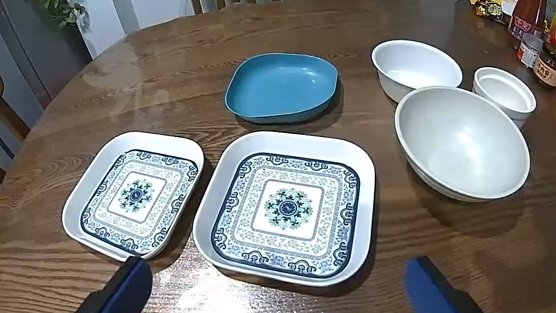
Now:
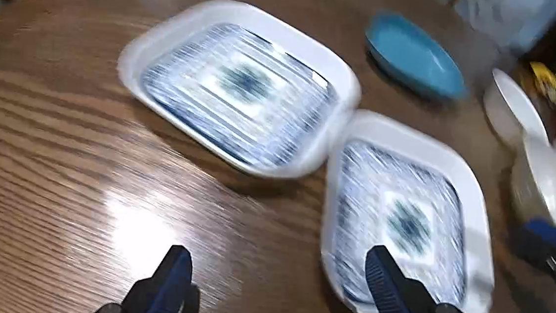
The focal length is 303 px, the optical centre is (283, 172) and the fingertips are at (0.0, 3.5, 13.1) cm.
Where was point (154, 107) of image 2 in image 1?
[85, 241]
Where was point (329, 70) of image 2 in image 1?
[190, 153]
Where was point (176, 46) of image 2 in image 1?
[96, 188]
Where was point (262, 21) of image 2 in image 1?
[143, 140]
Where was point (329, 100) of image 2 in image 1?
[191, 177]
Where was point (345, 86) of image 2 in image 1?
[200, 161]
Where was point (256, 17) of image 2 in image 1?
[138, 138]
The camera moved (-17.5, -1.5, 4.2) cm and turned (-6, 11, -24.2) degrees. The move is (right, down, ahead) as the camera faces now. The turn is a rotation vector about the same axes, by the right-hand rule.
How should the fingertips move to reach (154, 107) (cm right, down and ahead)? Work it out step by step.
Match in image 1: (85, 241)
Lens distortion: too large to triangulate
Depth by eye ≈ 18.1 cm
Right of the camera ≈ -8.4 cm
Down from the camera ≈ -4.2 cm
From the fingertips = (right, down, depth) − fingertips = (-8.4, -4.2, 18.1) − (0.0, 3.5, 13.1) = (-8.4, -7.7, 5.0) cm
Would the fingertips close on that exact spot? no
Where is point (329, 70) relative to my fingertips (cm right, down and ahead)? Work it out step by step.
Match in image 1: (190, 153)
Lens distortion: small
With the camera's turn undone = (190, 153) rotated by (6, -11, 24.2) degrees = (146, 66)
Disparity in x = 146 − 329 = -183 px
Pixels from centre = 146 − 283 = -137 px
Depth = (focal length × move right − pixels from centre × move ahead) ÷ disparity = (303 × (-17.5) − (-137) × 4.2) ÷ (-183) = (-5302.5 − (-575.4)) ÷ (-183) = -4727.1 ÷ (-183) = 25.8 cm
Right of the camera ≈ 4.1 cm
Down from the camera ≈ -9.1 cm
From the fingertips = (right, down, depth) − fingertips = (4.1, -9.1, 25.8) − (0.0, 3.5, 13.1) = (4.1, -12.6, 12.7) cm
Would the fingertips close on that exact spot? no
